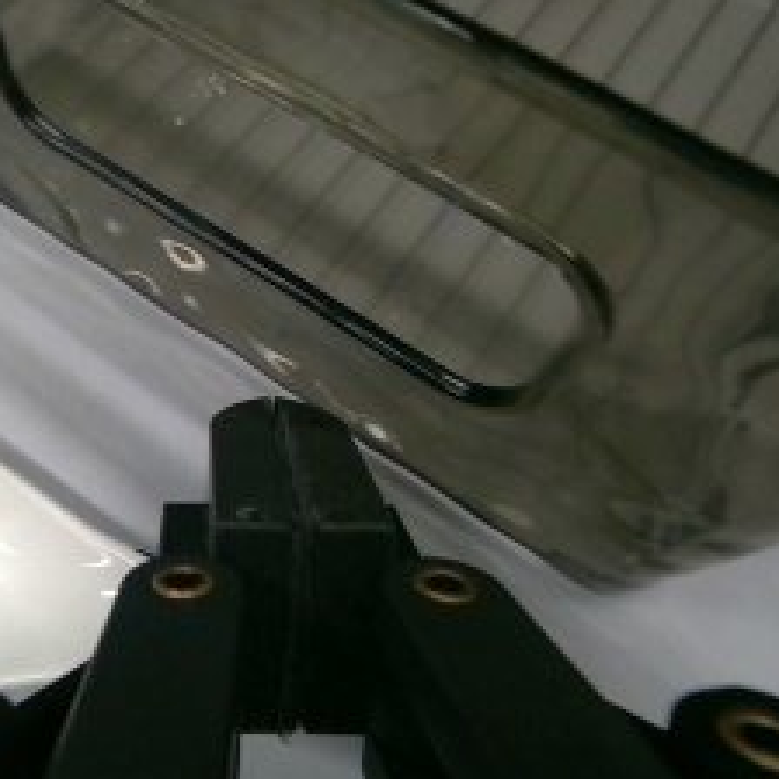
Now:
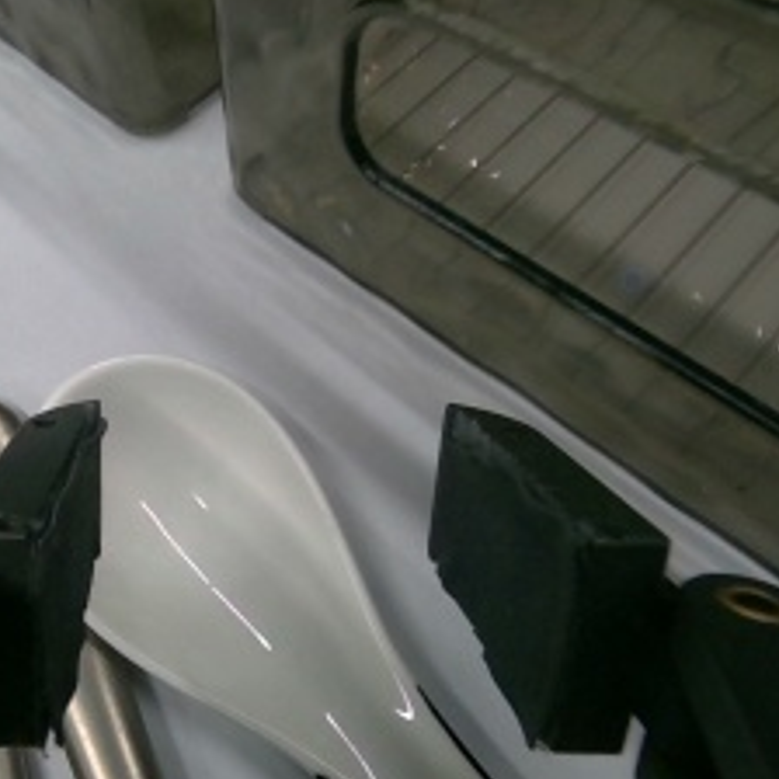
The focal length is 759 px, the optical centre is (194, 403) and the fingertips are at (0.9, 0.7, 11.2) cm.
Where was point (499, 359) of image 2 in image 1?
[213, 323]
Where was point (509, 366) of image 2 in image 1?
[220, 327]
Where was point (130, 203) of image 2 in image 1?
out of view
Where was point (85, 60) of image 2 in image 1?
out of view
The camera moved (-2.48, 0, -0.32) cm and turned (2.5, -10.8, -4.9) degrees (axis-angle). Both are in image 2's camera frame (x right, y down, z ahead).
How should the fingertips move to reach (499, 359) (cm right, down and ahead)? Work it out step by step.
In image 1: (213, 323)
Lens distortion: small
Corrected for the turn = (213, 323) rotated by (-2.5, 10.8, 4.9) degrees = (364, 363)
Disparity in x = 364 − 499 = -135 px
Pixels from centre = 364 − 194 = 170 px
Depth = (focal length × move right − pixels from centre × move ahead) ÷ disparity = (759 × (-2.48) − 170 × (-0.32)) ÷ (-135) = (-1882.32 − (-54.4)) ÷ (-135) = -1827.92 ÷ (-135) = 13.5 cm
Right of the camera = (x − centre x) × depth ÷ focal length = (499 − 194) × 13.5 ÷ 759 = 5.4 cm
Down from the camera = (y − centre y) × depth ÷ focal length = (359 − 403) × 13.5 ÷ 759 = -0.8 cm
Offset = (right, down, depth) − fingertips = (5.4, -0.8, 13.5) − (0.9, 0.7, 11.2) = (4.5, -1.5, 2.3) cm
Is that point where the fingertips would close? no
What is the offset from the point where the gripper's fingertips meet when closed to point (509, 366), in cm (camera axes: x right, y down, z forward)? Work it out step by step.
In image 1: (220, 327)
Lens distortion: small
Corrected for the turn = (220, 327) rotated by (-2.5, 10.8, 4.9) degrees = (371, 368)
Disparity in x = 371 − 509 = -138 px
Pixels from centre = 371 − 194 = 177 px
Depth = (focal length × move right − pixels from centre × move ahead) ÷ disparity = (759 × (-2.48) − 177 × (-0.32)) ÷ (-138) = (-1882.32 − (-56.64)) ÷ (-138) = -1825.68 ÷ (-138) = 13.2 cm
Right of the camera = (x − centre x) × depth ÷ focal length = (509 − 194) × 13.2 ÷ 759 = 5.5 cm
Down from the camera = (y − centre y) × depth ÷ focal length = (366 − 403) × 13.2 ÷ 759 = -0.6 cm
Offset = (right, down, depth) − fingertips = (5.5, -0.6, 13.2) − (0.9, 0.7, 11.2) = (4.6, -1.3, 2.0) cm
Is that point where the fingertips would close? no
